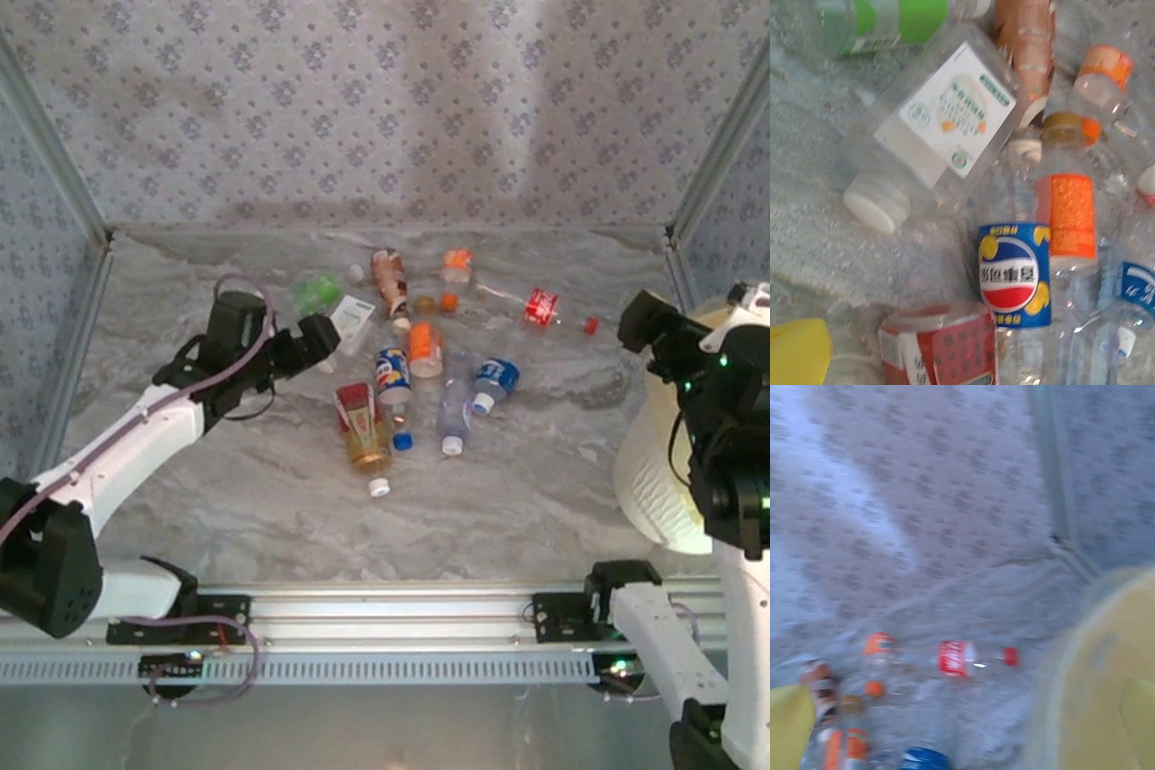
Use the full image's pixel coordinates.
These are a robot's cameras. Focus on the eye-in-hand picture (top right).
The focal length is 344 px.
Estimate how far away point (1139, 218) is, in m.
0.472
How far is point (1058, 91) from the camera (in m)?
0.399
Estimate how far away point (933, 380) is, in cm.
18.8
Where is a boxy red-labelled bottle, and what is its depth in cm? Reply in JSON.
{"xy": [939, 357], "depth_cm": 19.1}
